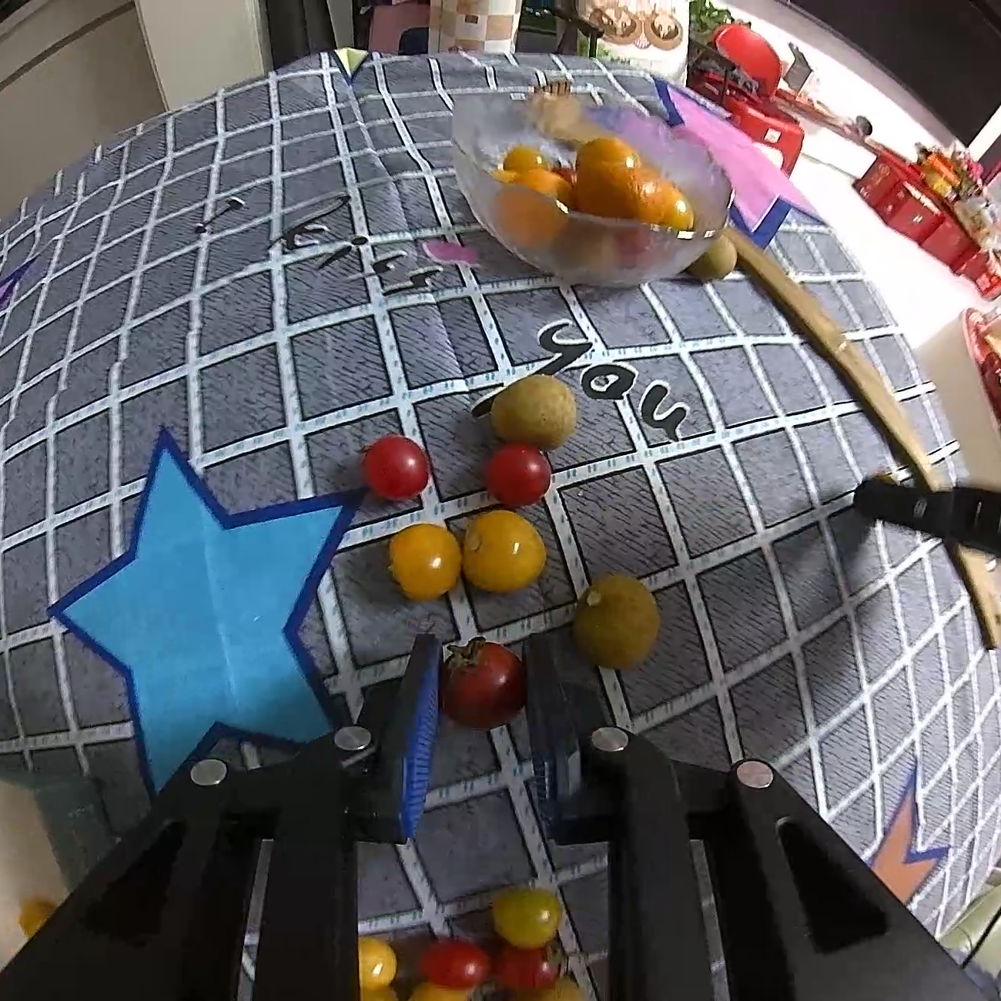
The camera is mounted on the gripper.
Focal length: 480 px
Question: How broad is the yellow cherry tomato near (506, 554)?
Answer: 0.9 inches

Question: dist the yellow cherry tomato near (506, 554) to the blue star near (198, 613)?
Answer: 4.0 inches

